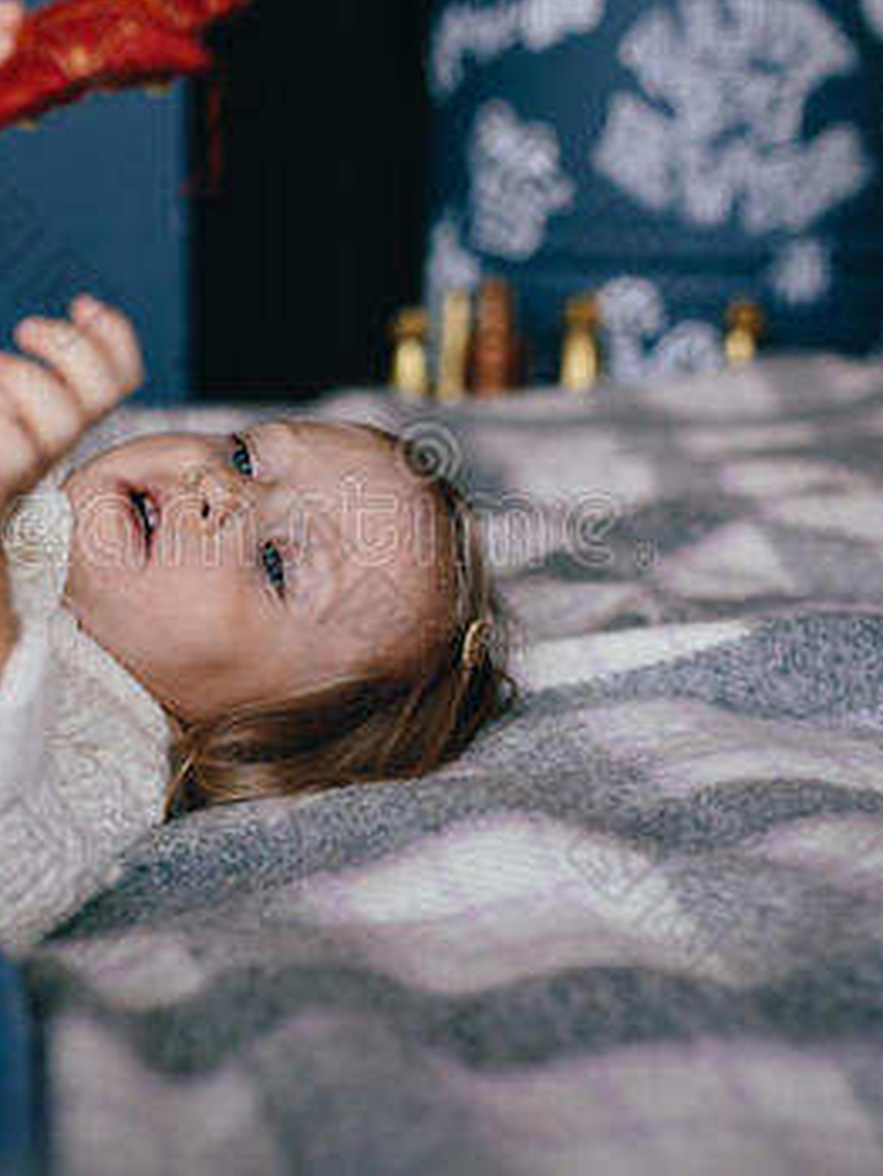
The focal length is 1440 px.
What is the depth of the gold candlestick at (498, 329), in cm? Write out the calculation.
Edges: (499, 277), (493, 395)
True span ≈ 15.3 cm
Span in the image = sqrt((499 - 493)^2 + (395 - 277)^2) = 118 px
Distance from the camera = focal length * true span / span in the image = 1440 * 15.3 / 118 = 186.7 cm
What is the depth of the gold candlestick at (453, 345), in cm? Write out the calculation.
Edges: (458, 288), (450, 401)
True span ≈ 15.6 cm
Span in the image = sqrt((458 - 450)^2 + (401 - 288)^2) = 113 px
Distance from the camera = focal length * true span / span in the image = 1440 * 15.6 / 113 = 198.8 cm
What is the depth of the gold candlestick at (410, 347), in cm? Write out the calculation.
Edges: (411, 305), (411, 400)
True span ≈ 12.8 cm
Span in the image = 400 - 305 = 95 px
Distance from the camera = focal length * true span / span in the image = 1440 * 12.8 / 95 = 194.0 cm
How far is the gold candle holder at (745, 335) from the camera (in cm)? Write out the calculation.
Edges: (747, 298), (738, 364)
True span ≈ 8.6 cm
Span in the image = sqrt((747 - 738)^2 + (364 - 298)^2) = 67 px
Distance from the camera = focal length * true span / span in the image = 1440 * 8.6 / 67 = 184.8 cm
